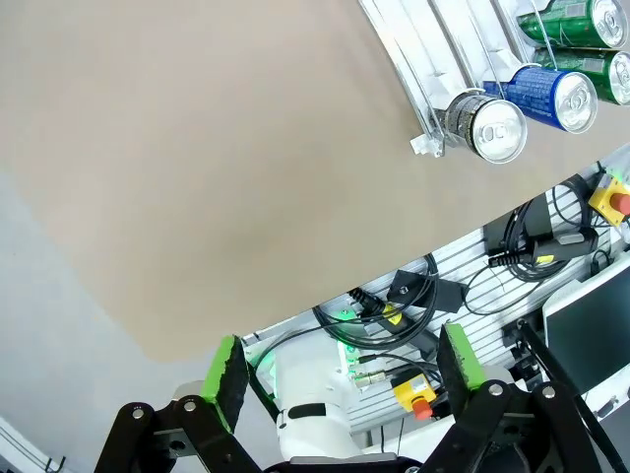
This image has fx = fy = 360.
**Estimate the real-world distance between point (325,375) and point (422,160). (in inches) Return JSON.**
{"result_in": 15.1}

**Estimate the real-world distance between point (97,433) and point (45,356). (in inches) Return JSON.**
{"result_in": 31.5}

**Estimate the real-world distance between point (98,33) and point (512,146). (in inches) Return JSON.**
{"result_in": 16.9}

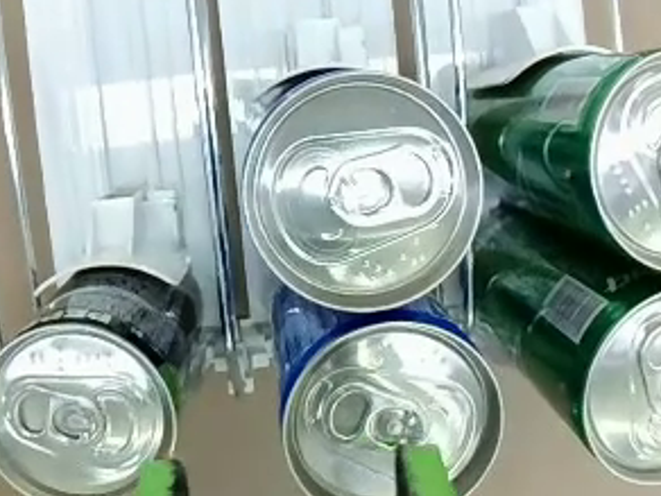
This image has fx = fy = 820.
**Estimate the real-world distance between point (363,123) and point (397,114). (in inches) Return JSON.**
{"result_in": 0.3}

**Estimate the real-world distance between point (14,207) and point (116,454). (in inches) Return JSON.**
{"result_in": 5.8}

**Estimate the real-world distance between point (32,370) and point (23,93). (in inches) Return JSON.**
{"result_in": 5.7}

